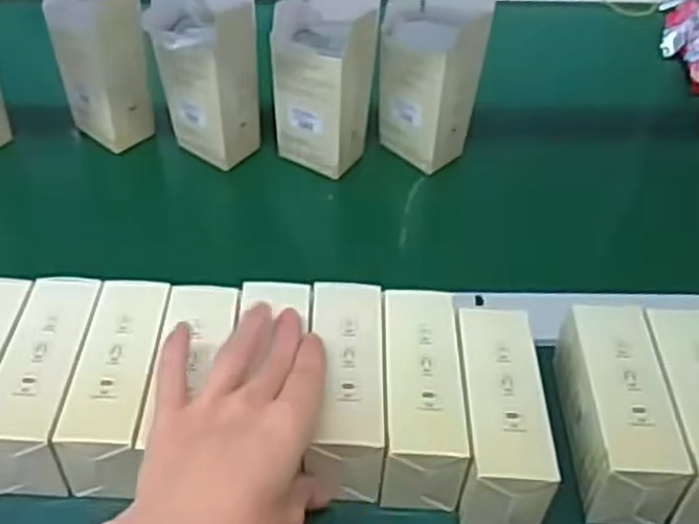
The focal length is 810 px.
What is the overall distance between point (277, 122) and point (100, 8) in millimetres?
155

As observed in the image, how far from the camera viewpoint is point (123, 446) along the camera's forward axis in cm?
40.8

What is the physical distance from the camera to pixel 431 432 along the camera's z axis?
16.48 inches

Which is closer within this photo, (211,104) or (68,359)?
(68,359)

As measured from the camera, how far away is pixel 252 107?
61.6 centimetres

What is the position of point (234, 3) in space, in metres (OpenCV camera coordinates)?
(-0.081, -0.183, 0.564)

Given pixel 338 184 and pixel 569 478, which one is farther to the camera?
pixel 338 184

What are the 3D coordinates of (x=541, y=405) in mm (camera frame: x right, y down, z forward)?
(100, 75, 430)

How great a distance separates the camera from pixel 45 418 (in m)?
0.413

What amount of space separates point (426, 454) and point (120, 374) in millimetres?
167

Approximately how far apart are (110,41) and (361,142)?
0.681 feet

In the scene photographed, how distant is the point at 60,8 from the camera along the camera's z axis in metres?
0.590

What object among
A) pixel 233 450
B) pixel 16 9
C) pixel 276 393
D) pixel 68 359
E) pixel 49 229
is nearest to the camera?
pixel 233 450

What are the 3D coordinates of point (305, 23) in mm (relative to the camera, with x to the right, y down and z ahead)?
(-32, -174, 582)

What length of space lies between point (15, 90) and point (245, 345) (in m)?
0.343

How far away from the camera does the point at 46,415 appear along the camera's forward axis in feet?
1.359

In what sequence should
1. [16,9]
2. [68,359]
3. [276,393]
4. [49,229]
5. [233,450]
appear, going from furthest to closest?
[49,229] → [16,9] → [68,359] → [276,393] → [233,450]

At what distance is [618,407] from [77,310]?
0.994ft

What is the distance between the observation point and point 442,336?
0.459 meters

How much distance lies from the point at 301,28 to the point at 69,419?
0.324 metres

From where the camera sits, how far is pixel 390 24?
22.82 inches

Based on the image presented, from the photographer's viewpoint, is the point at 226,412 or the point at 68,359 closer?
the point at 226,412

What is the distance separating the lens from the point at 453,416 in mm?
425
